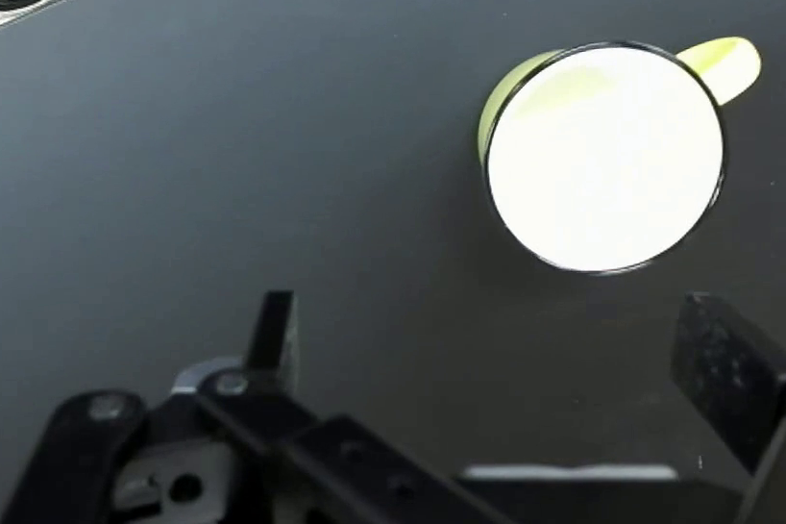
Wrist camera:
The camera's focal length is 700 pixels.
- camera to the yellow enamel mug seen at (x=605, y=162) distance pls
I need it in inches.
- approximately 11.3in
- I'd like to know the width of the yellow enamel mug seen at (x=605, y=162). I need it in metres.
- approximately 0.098m
